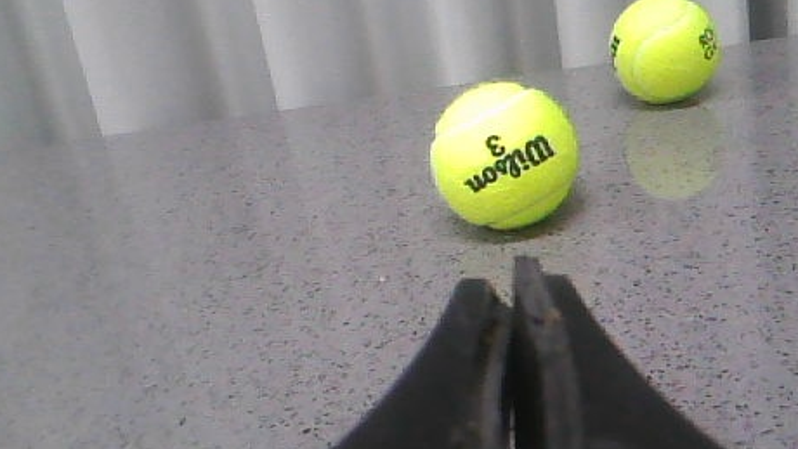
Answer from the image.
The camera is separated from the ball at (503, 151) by 36.6 cm.
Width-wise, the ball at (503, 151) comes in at 6.6 cm.
